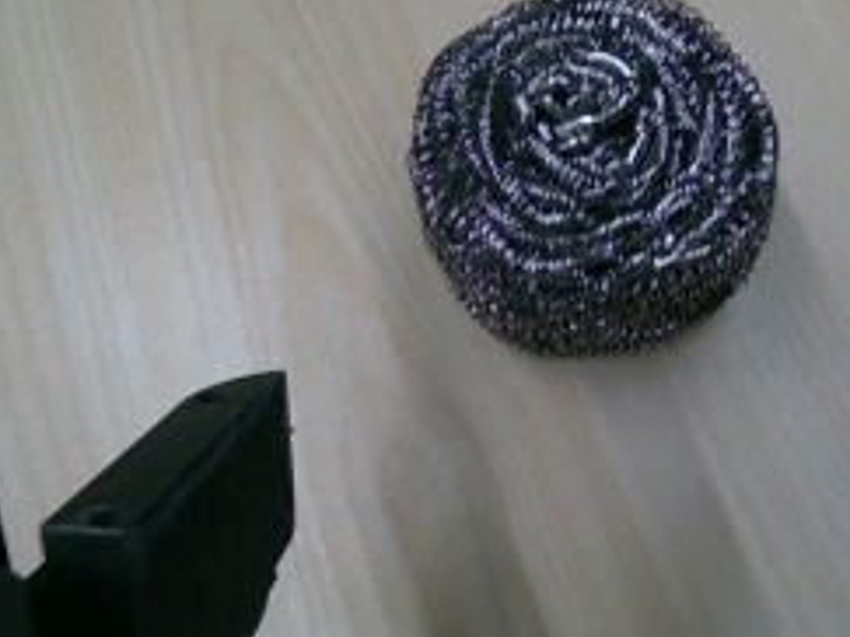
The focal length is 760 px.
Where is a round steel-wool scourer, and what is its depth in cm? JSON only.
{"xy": [596, 145], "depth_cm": 11.2}
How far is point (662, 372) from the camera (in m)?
0.141
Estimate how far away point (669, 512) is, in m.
0.135
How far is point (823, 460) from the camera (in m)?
0.136
